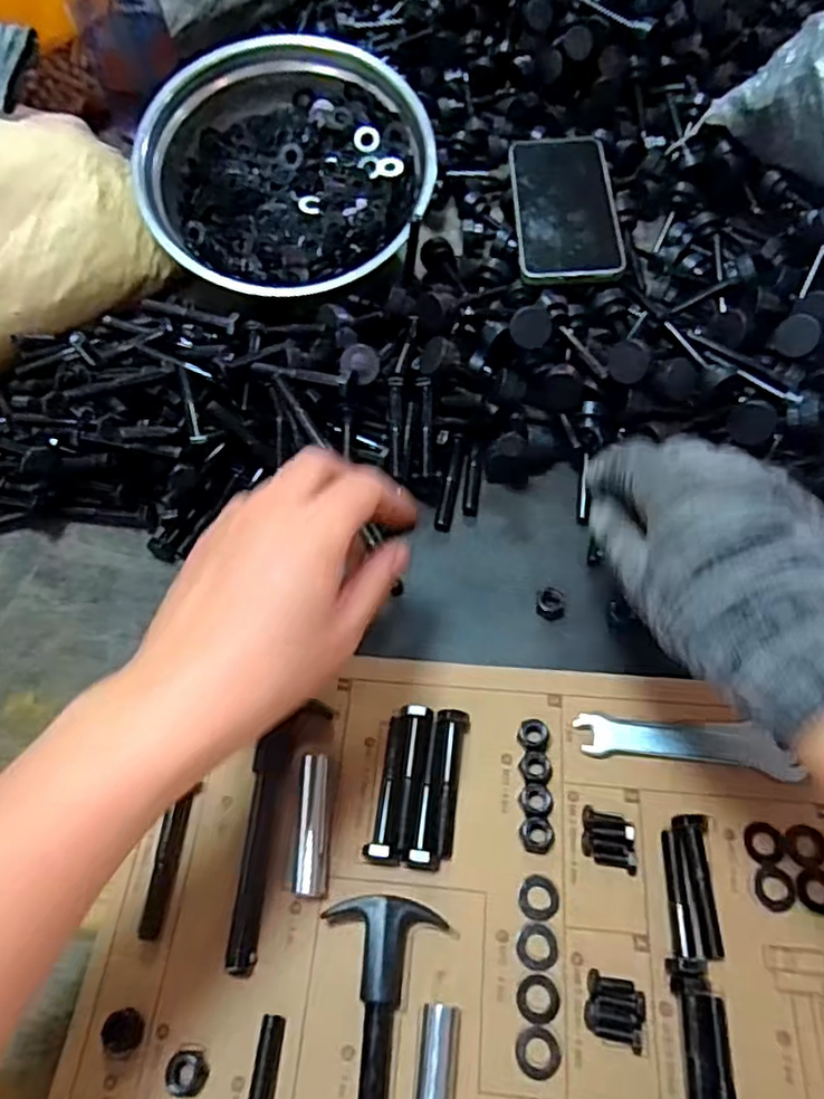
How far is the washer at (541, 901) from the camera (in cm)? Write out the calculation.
Edges: (538, 875), (538, 922)
True span parallel to the image plane ≈ 2.3 cm
Span in pixels = 922 - 875 = 47 px
Focal length ≈ 710 px
Depth = focal length × true span / span in pixels = 710 × 2.3 / 47 = 34.7 cm
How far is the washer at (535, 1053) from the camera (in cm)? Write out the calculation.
Edges: (538, 1026), (538, 1081)
True span parallel to the image plane ≈ 2.4 cm
Span in pixels = 1081 - 1026 = 55 px
Depth = focal length × true span / span in pixels = 710 × 2.4 / 55 = 31.0 cm
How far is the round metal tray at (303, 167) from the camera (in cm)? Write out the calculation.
Edges: (130, 167), (438, 167)
True span parallel to the image plane ≈ 23.3 cm
Span in pixels = 438 - 130 = 308 px
Depth = focal length × true span / span in pixels = 710 × 23.3 / 308 = 53.7 cm
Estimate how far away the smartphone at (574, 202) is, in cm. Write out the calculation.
Edges: (566, 139), (566, 283)
True span parallel to the image plane ≈ 11.4 cm
Span in pixels = 283 - 139 = 144 px
Depth = focal length × true span / span in pixels = 710 × 11.4 / 144 = 56.2 cm
